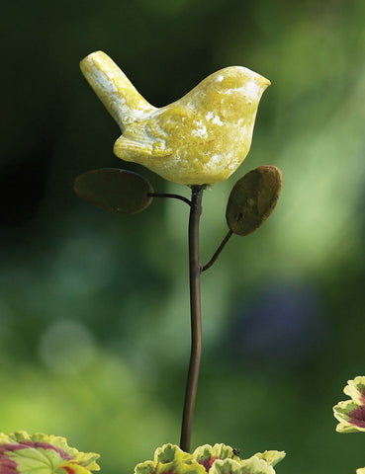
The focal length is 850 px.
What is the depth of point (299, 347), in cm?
53.1
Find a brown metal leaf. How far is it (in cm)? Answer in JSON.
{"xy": [115, 190], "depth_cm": 42.7}
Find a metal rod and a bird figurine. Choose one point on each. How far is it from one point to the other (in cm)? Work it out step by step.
Metal rod: at (194, 316), depth ≈ 41.5 cm
Bird figurine: at (181, 122), depth ≈ 39.5 cm
Gap in the image plane ≈ 9.3 cm
Depth gap = 41.5 - 39.5 = 2.0 cm
Distance = √(gap in the image plane² + depth gap²) = √(9.3² + 2.0²) = 9.5 cm
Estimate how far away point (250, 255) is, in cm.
53.0
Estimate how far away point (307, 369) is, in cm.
52.9
